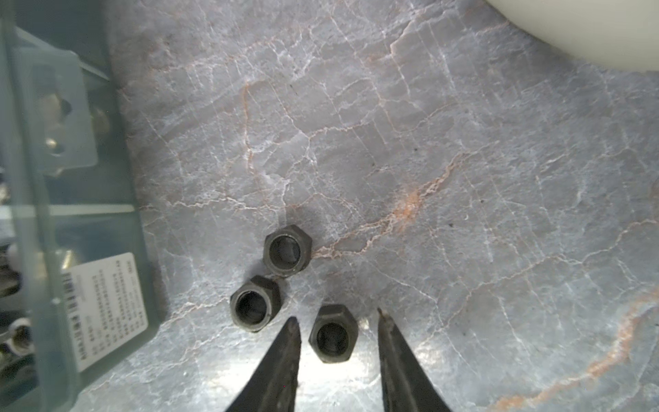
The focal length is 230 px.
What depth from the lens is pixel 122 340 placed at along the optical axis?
3.89 inches

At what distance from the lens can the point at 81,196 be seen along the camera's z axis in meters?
0.09

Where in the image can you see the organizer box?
[21, 179]

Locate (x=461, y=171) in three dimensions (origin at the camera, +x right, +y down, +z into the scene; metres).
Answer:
(0.060, -0.012, 0.113)

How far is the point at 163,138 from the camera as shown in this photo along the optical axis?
124 mm

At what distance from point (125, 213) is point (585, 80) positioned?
0.745 feet

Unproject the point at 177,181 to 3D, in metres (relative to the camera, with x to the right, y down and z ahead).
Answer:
(-0.085, -0.008, 0.123)

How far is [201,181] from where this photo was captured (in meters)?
0.12

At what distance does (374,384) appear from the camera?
0.376 feet

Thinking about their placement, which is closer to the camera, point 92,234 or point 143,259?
point 92,234

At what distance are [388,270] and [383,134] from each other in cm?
6.3

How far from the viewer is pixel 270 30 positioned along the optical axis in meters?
0.12

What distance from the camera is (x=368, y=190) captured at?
11.6 centimetres

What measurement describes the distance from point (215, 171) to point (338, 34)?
9.1 centimetres

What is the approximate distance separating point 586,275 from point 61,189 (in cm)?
22.3

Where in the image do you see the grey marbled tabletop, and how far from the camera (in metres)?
(463, 179), 0.113 metres

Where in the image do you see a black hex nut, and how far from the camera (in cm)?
(333,339), 10.9 cm

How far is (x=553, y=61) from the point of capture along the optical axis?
0.11 m

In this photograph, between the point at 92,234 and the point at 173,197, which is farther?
the point at 173,197
